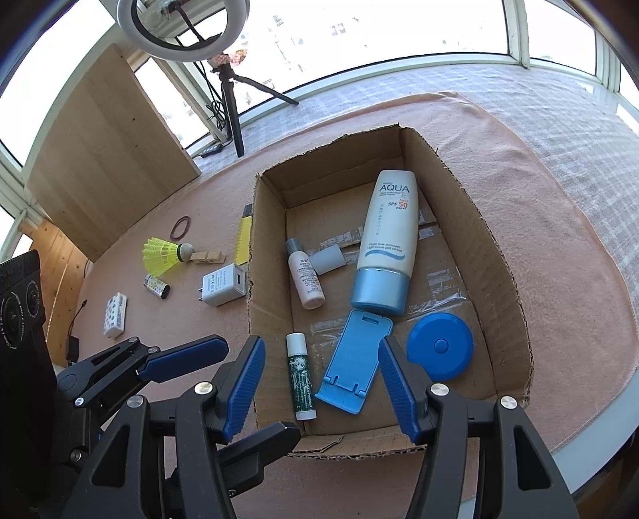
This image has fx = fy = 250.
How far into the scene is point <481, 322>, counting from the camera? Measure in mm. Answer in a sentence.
Seen from the camera, point <481, 322> lies at a depth of 159 mm.
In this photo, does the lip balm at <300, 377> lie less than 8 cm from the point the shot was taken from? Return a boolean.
false
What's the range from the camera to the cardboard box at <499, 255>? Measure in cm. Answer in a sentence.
From the viewpoint of this photo, the cardboard box at <499, 255> is 13 cm away.
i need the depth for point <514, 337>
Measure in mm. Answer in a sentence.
Measured from the camera, point <514, 337> is 113 mm away.
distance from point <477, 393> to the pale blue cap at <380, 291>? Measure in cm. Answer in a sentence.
Point <477, 393> and the pale blue cap at <380, 291> sit about 11 cm from each other.
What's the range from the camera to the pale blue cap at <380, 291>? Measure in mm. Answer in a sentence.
The distance from the camera to the pale blue cap at <380, 291> is 179 mm.
